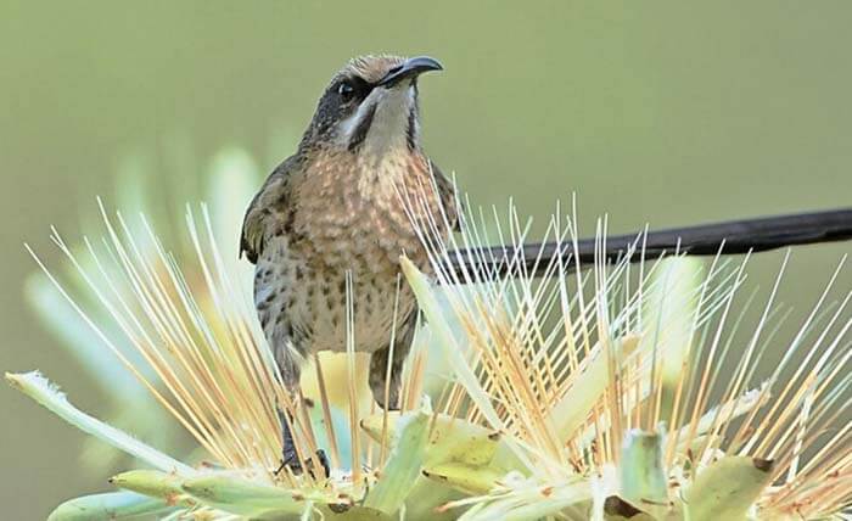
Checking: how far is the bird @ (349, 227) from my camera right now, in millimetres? 763 millimetres
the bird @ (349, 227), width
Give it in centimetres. 6.4 centimetres
